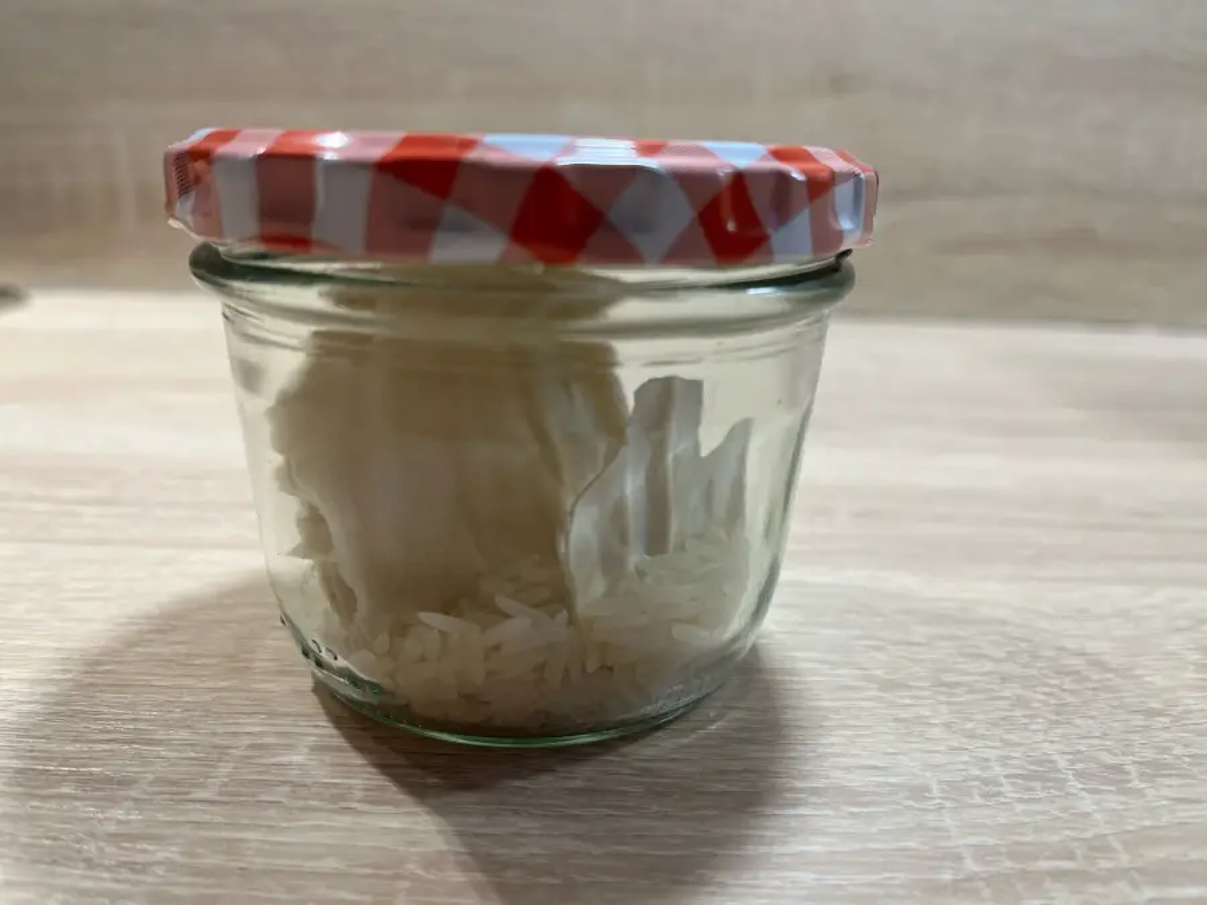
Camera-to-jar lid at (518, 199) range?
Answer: 18.4cm
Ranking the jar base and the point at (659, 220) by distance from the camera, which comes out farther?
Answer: the jar base
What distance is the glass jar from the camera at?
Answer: 20.7cm
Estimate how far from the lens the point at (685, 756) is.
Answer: 21.7cm
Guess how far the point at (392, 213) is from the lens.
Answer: 18.6cm
